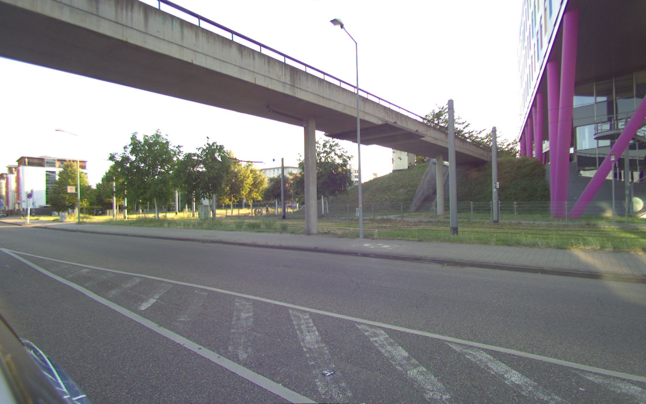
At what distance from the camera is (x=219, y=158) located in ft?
79.2

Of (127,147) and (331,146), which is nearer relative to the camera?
(127,147)

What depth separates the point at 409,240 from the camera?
13204mm

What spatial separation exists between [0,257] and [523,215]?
103 ft

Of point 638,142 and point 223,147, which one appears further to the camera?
point 638,142

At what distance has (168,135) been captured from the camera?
29.3 meters

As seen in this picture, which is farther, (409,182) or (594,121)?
(409,182)

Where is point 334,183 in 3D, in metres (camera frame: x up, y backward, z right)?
(1.66, -33.91, 1.64)

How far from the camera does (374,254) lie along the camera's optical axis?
34.1 feet

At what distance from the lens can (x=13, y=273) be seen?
7.81 metres

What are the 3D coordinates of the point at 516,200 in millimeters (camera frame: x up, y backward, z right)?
(48, -31194, 18415)

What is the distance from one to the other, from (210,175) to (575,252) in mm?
19911

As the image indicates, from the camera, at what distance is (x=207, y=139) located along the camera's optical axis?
2860cm

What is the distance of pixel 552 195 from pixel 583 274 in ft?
72.6

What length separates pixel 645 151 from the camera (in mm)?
27017

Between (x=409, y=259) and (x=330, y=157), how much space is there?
25.6 metres

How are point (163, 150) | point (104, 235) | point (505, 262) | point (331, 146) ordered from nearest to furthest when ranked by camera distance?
point (505, 262) → point (104, 235) → point (163, 150) → point (331, 146)

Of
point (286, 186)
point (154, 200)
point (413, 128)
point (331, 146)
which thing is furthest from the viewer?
point (286, 186)

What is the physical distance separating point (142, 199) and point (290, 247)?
73.5ft

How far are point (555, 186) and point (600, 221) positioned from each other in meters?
4.95

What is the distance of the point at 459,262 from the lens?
887cm

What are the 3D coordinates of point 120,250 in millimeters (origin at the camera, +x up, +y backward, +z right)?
(-1749, -12228, -7172)

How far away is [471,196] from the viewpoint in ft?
113
